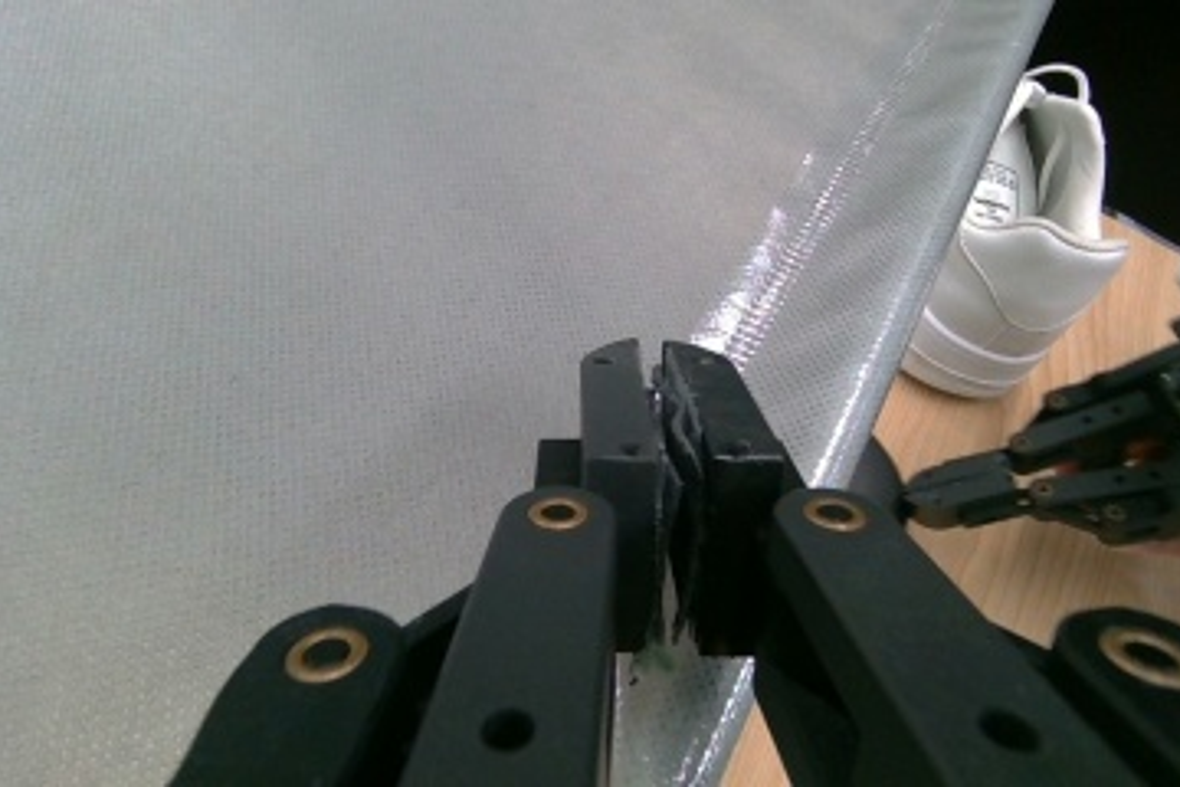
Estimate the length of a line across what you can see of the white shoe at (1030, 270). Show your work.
Real size ~ 14.2 cm
Endpoints: (978, 394), (1095, 116)
Size in the image = sqrt((1095 - 978)**2 + (394 - 116)**2) = 302 px
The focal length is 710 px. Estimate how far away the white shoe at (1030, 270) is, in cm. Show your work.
Depth = focal length * real size / size in the image = 710 * 14.2 / 302 = 33.4 cm
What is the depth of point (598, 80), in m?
0.15
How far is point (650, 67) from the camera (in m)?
0.16
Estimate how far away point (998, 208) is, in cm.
37.6
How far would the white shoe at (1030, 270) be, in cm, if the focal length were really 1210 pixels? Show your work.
Depth = focal length * real size / size in the image = 1210 * 14.2 / 302 = 56.9 cm
